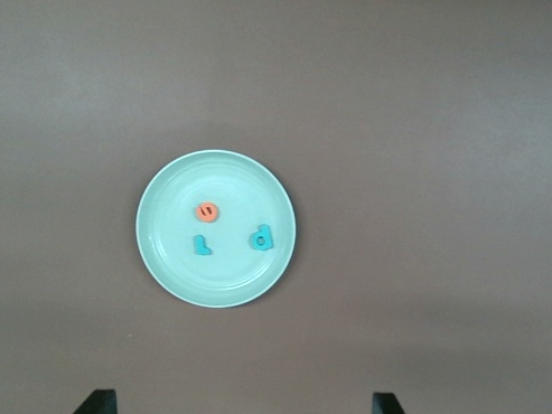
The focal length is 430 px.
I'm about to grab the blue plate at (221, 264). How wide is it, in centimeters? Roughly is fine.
roughly 20 centimeters
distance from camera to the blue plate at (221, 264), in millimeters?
roughly 568 millimeters
